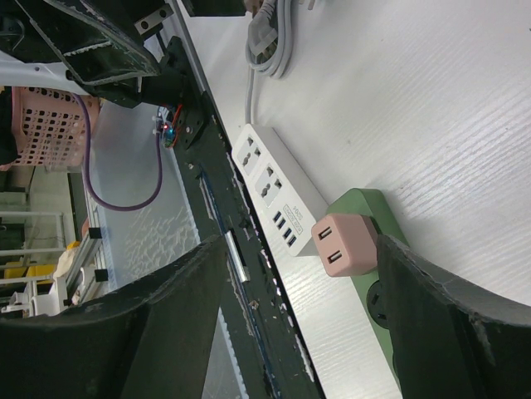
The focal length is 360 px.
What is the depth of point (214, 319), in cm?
12.8
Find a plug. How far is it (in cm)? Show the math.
Location: (345, 234)
Edge pixels: (344, 214), (344, 276)
Apparent size = 276 - 214 = 62 px
True size ≈ 4.3 cm
Depth = focal length · true size / apparent size = 360 · 4.3 / 62 = 25.0 cm
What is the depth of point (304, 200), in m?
0.331
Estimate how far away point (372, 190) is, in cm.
29.6
